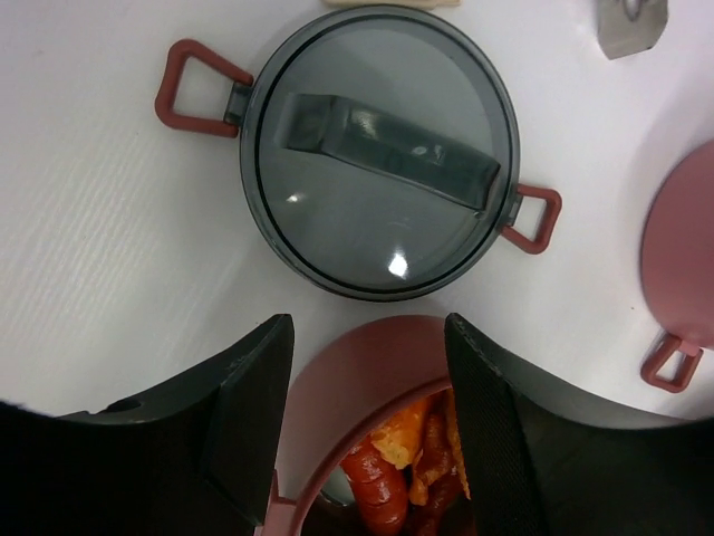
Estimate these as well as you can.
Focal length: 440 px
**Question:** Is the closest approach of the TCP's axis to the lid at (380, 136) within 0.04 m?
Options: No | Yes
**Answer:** Yes

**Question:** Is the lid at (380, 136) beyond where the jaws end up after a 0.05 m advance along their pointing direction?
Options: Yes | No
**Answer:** Yes

